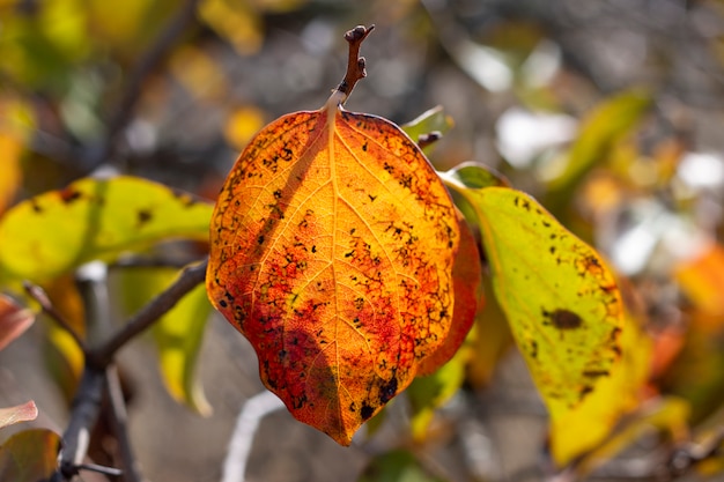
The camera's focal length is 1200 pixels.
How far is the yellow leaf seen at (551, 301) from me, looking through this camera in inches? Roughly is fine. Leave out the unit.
12

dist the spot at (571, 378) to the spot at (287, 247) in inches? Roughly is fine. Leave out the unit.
4

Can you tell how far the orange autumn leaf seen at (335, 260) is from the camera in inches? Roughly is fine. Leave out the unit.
11

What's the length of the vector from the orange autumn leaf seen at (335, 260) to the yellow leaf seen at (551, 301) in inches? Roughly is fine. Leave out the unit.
3

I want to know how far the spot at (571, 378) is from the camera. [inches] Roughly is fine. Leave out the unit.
13

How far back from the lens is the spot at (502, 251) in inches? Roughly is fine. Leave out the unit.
12

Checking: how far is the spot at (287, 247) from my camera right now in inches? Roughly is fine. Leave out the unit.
11

